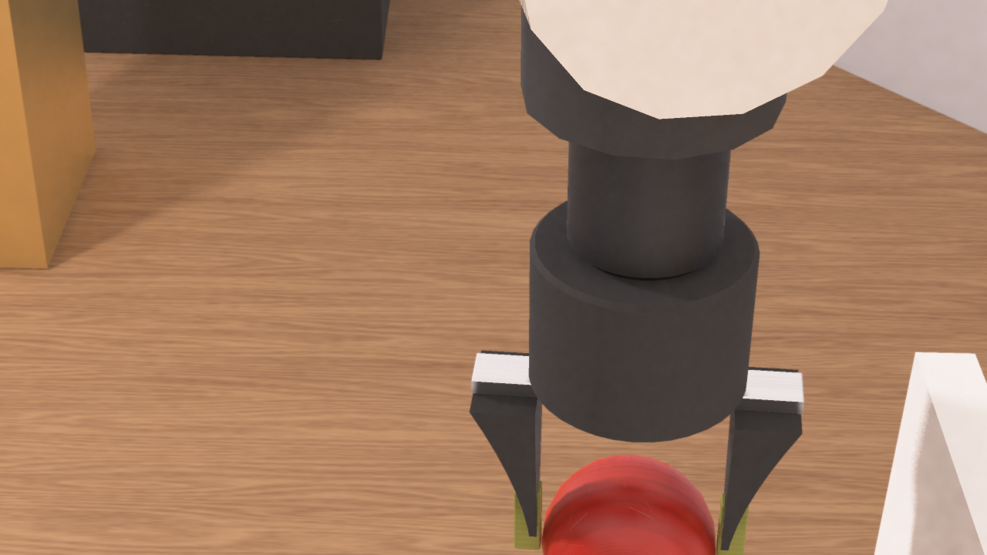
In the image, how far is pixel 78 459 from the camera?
2.334 metres

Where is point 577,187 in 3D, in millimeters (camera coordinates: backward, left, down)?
(-495, -25, -26)

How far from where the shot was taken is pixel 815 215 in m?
2.922

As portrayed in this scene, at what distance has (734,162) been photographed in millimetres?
3070

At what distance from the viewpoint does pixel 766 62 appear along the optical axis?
1.399ft

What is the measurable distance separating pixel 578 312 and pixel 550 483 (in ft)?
6.033

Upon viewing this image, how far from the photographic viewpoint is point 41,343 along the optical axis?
2556mm

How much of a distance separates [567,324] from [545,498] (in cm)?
181.0

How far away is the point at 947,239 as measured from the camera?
2.868 metres

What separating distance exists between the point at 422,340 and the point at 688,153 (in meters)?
2.140

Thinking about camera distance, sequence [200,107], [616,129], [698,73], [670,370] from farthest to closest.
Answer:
[200,107]
[670,370]
[616,129]
[698,73]

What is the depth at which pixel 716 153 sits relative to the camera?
48.2cm

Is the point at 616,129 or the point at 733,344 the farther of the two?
the point at 733,344

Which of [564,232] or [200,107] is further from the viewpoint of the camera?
[200,107]

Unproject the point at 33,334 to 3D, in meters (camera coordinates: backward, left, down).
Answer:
(-2.573, 0.702, 0.088)

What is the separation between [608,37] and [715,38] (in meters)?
0.027

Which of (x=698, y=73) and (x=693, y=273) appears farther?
(x=693, y=273)

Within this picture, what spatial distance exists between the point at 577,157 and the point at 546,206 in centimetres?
243.7

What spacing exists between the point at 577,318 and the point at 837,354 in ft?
7.037

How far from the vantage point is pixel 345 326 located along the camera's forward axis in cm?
261.2

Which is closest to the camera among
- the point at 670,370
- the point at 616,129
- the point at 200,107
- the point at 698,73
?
the point at 698,73

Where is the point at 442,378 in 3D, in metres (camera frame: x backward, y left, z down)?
(-2.507, 0.076, 0.151)

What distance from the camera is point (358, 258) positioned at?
2772 mm
